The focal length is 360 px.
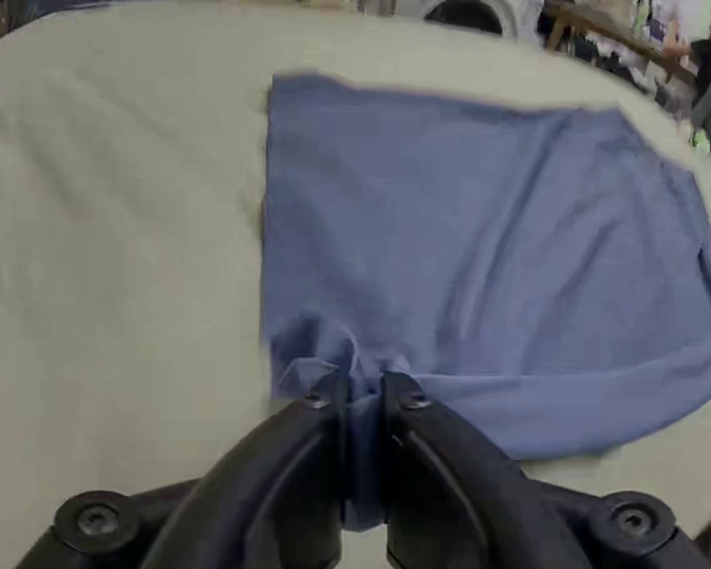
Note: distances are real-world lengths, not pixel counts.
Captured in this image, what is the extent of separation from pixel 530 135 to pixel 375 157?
19.7cm

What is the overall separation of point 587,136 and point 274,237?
42.0 cm

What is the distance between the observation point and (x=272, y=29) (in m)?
0.53

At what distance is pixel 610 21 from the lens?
0.97m

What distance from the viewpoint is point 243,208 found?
0.24 m

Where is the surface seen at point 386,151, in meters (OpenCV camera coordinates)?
(0.026, -0.112, 0.288)

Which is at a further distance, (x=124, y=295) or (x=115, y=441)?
(x=124, y=295)

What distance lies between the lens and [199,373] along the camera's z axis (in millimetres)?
173

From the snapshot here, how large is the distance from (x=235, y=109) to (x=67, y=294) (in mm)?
242

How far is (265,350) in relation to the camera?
0.19 m

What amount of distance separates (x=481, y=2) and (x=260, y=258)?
1.38 metres

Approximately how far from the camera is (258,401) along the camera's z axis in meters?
0.17

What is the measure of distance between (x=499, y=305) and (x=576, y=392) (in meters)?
0.07

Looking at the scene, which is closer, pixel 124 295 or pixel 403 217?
pixel 124 295

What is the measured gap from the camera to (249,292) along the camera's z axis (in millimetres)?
205

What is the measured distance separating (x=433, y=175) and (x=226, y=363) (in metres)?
0.21

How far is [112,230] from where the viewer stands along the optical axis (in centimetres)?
20.9

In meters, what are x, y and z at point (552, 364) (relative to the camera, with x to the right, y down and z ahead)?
(0.115, 0.051, 0.191)

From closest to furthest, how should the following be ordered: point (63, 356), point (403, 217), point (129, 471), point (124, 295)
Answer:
point (129, 471), point (63, 356), point (124, 295), point (403, 217)

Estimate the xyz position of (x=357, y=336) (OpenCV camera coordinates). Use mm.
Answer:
(1, 29, 197)

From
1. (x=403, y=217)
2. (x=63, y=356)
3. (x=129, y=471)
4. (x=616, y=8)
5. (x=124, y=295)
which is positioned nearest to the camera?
(x=129, y=471)

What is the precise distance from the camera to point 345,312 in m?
0.20
